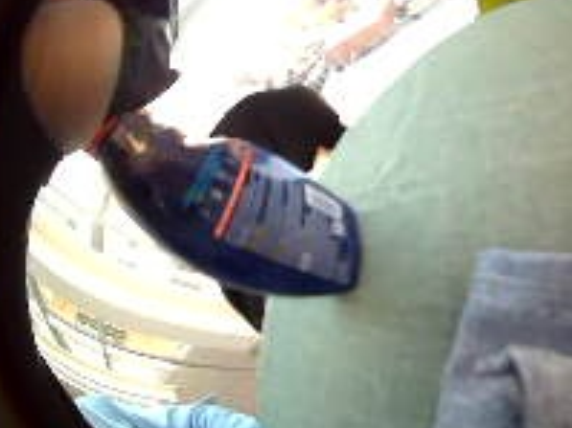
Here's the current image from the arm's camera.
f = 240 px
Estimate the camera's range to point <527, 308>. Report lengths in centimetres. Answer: 6.5
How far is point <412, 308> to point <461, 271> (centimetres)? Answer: 4.3
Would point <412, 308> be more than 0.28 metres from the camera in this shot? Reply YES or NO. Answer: NO.
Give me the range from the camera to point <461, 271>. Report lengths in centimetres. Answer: 11.1
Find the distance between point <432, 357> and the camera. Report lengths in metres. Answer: 0.110
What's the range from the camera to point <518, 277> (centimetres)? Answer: 7.5
